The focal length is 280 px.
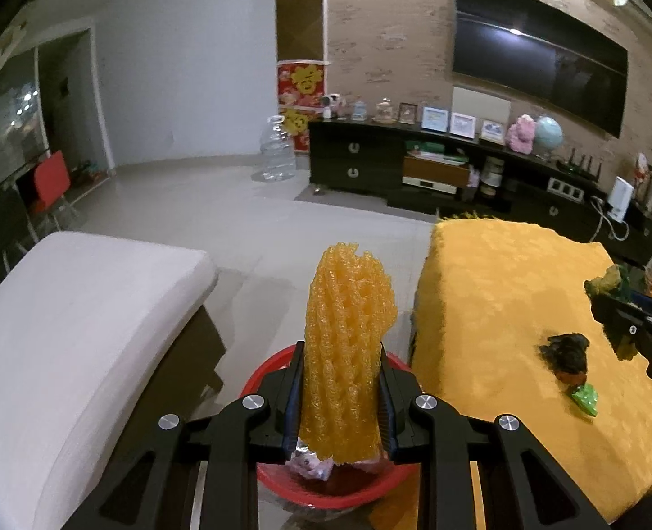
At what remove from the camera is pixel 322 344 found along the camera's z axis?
0.306 feet

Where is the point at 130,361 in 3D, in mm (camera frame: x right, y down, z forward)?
(-283, 132, 310)

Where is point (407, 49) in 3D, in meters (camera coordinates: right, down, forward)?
(0.471, -1.316, 1.255)

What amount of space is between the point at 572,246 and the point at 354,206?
110.8cm

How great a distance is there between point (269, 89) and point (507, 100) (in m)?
1.59

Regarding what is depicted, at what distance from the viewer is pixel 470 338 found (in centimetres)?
34.8

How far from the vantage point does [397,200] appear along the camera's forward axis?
4.810 ft

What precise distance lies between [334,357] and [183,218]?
167.9 centimetres

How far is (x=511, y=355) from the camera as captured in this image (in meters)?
0.32

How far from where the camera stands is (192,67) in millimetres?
1679

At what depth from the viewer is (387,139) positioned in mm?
1280

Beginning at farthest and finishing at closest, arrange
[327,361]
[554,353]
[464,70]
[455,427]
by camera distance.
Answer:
1. [464,70]
2. [554,353]
3. [327,361]
4. [455,427]

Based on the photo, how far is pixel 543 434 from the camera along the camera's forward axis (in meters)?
0.22

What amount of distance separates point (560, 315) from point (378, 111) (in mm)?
1290

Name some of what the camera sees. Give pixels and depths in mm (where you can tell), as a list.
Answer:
- small green scrap [586,397]
- orange foam fruit net [347,343]
- red perforated basket [257,381]
- white cushioned bench [75,325]
- clear water jug [278,149]
- dark TV cabinet [426,167]: 1335 mm

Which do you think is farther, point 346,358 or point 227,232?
point 227,232

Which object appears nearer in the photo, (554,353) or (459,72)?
(554,353)

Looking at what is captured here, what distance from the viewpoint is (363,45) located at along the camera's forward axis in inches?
52.01
